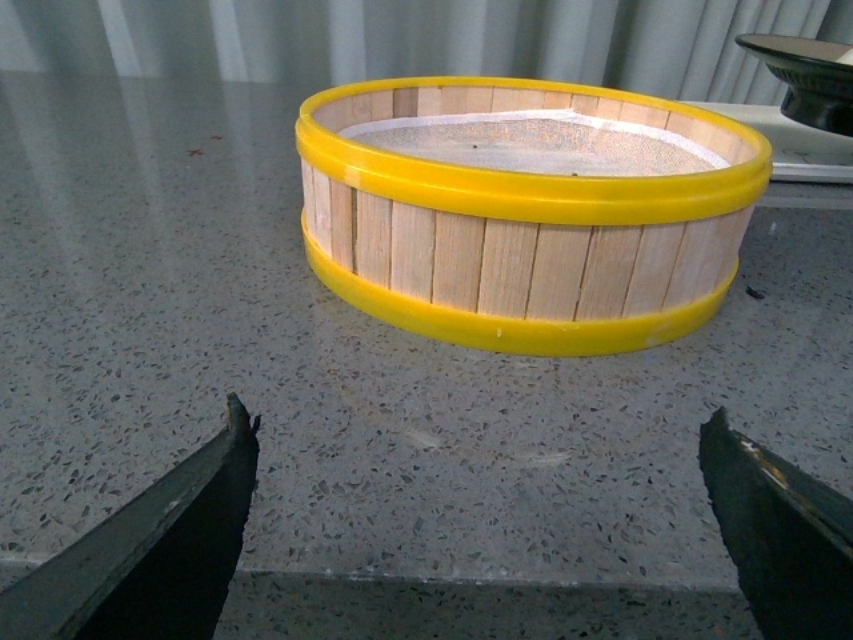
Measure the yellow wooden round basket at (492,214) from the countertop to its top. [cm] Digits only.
6.6
